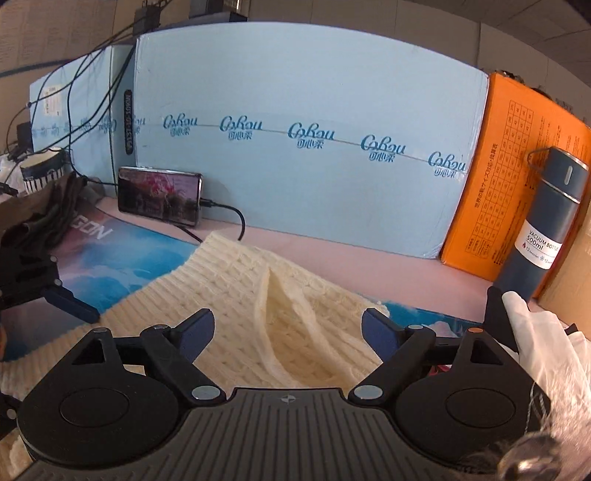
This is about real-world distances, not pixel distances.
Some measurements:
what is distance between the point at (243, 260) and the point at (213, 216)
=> 13.9 centimetres
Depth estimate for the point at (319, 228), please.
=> 37.1 centimetres
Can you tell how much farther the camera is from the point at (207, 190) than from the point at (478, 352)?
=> 29.1 centimetres
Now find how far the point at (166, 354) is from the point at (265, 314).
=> 15.5 centimetres
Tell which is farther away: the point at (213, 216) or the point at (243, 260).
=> the point at (213, 216)
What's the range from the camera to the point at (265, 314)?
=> 22.7 centimetres
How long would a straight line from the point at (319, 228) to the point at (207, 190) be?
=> 16.2 centimetres
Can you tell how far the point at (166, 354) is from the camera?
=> 7.5 centimetres
